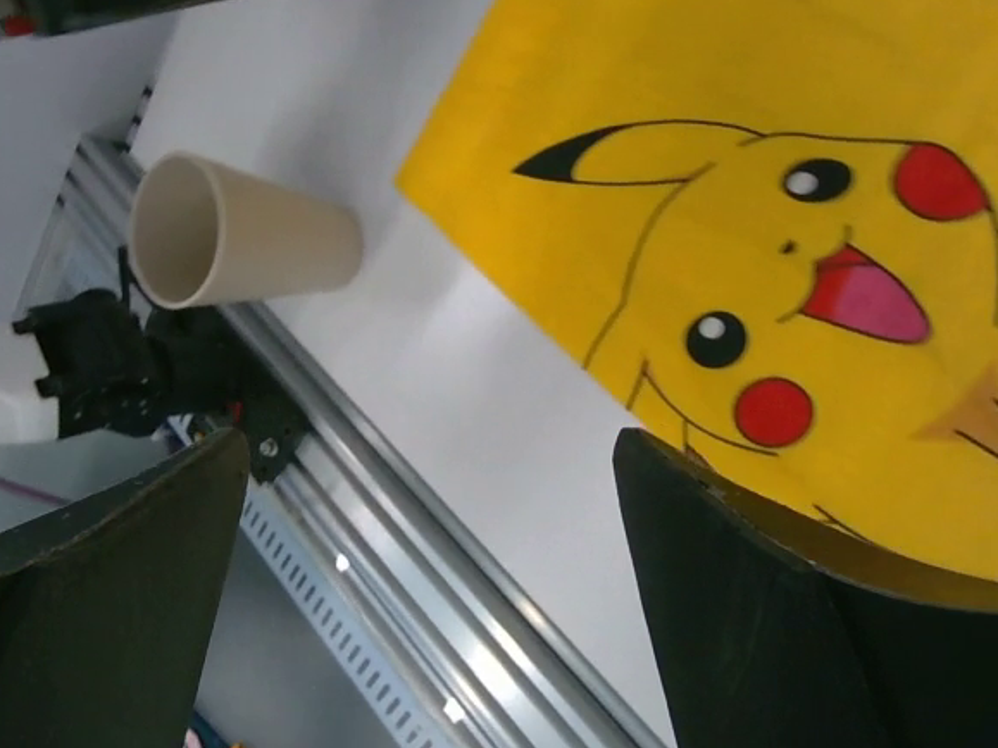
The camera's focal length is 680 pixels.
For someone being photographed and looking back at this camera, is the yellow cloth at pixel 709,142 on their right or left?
left
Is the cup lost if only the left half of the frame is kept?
no
